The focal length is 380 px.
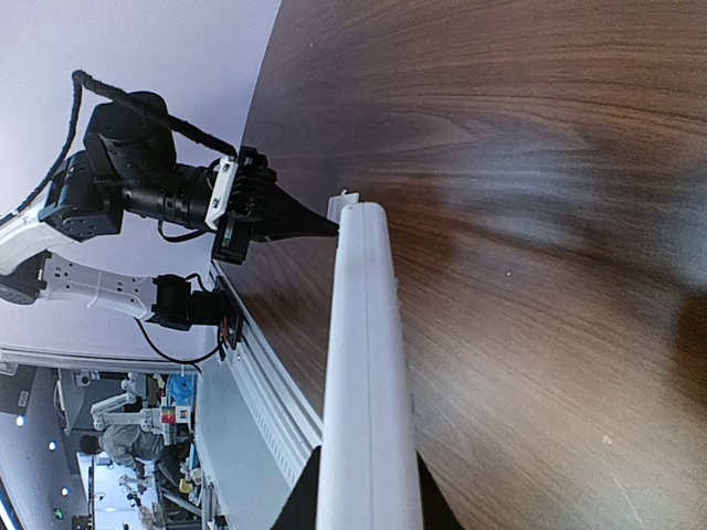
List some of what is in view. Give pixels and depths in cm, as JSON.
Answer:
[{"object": "remote control", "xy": [365, 331], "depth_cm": 7.7}]

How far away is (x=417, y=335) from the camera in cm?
25.1

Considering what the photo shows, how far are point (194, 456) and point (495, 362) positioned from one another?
2000 millimetres

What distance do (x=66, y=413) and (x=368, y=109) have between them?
3.281 feet

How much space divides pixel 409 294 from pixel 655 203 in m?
0.172

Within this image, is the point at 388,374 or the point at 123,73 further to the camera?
the point at 123,73

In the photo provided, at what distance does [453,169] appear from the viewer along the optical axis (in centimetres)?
23.7

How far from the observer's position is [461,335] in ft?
0.719

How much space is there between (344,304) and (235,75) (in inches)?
32.00

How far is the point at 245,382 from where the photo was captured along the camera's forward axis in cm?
54.0

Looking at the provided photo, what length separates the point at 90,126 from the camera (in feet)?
0.719

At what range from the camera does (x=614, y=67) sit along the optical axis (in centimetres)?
14.2

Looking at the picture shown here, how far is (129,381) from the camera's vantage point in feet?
3.921

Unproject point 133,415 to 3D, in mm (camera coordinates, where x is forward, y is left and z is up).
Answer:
(1213, 891, -606)

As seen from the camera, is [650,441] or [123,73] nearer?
[650,441]

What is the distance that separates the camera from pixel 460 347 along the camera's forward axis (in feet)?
0.716

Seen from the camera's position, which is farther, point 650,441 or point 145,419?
point 145,419

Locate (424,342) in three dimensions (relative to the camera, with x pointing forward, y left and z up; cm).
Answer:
(24.4, -4.4, -5.4)
